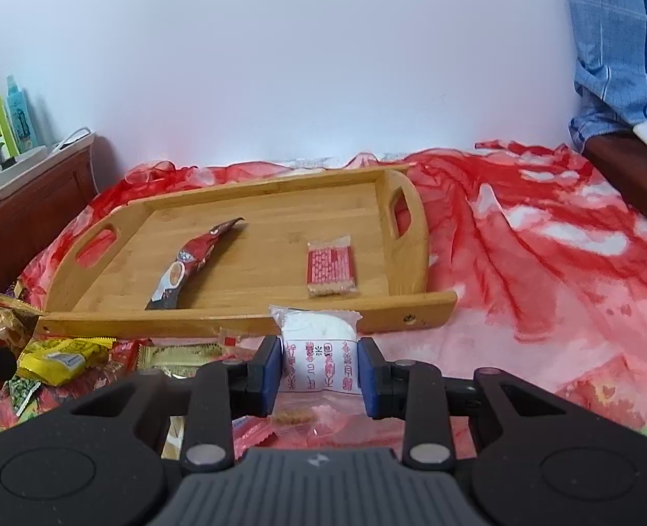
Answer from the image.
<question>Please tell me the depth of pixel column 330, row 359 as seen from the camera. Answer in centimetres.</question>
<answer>13.8cm</answer>
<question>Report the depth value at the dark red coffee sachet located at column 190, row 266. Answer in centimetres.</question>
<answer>32.1cm</answer>
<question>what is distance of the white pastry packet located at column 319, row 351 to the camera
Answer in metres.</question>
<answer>0.140m</answer>
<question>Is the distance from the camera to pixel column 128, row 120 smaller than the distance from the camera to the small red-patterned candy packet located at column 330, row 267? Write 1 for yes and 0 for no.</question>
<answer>0</answer>
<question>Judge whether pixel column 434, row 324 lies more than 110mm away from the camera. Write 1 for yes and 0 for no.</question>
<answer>1</answer>
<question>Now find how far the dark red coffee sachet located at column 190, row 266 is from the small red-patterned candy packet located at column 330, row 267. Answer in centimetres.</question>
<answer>12.1cm</answer>
